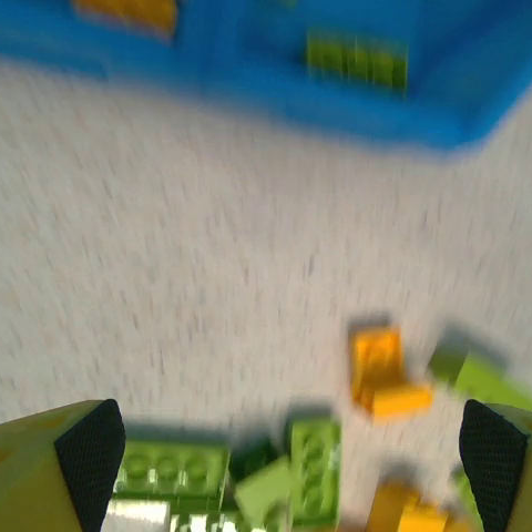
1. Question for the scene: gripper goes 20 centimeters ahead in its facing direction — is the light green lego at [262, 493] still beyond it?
No.
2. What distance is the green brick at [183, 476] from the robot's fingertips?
6.9 inches.
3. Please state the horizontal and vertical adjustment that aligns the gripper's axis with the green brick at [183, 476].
Left 2.3 inches / down 5.5 inches.
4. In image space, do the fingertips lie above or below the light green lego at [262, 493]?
Above.
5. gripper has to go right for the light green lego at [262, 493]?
No.
